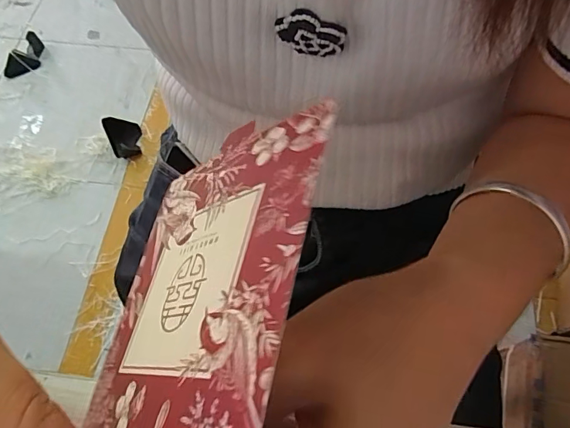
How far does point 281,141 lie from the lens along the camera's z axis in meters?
0.135

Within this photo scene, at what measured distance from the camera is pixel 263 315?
0.098 meters

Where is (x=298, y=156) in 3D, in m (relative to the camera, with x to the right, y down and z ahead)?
(0.004, -0.016, 0.123)

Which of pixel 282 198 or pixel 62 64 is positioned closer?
pixel 282 198

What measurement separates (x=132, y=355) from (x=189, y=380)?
0.043 m

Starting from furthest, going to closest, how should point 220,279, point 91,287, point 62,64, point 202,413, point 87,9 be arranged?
point 87,9 → point 62,64 → point 91,287 → point 220,279 → point 202,413

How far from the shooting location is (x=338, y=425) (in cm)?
10.5

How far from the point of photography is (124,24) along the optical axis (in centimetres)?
135.8

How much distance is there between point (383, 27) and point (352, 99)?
52 millimetres

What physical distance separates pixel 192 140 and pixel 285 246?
25.2 centimetres

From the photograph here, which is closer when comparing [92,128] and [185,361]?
[185,361]

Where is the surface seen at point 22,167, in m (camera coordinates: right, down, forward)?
(-0.662, -0.117, 1.113)

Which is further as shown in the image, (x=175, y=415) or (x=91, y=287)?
(x=91, y=287)

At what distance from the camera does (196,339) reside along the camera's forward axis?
0.115 m

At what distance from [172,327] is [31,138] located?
1222 millimetres

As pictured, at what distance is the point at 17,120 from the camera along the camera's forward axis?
1.230 m

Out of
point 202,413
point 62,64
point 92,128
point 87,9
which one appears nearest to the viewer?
point 202,413

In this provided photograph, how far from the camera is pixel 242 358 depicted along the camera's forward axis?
9.6 centimetres

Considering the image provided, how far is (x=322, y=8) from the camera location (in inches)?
7.57

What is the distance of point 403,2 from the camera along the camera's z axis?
185 millimetres

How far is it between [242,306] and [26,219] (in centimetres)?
115.0

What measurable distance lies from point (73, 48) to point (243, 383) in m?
1.454

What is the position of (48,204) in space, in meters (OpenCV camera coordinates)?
(-0.580, -0.024, 1.080)
